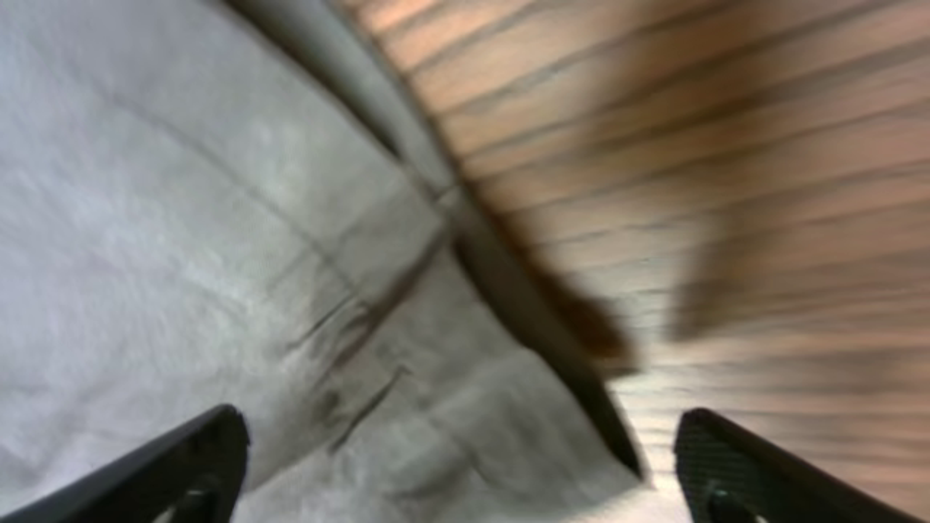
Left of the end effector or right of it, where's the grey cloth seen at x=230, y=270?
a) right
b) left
b
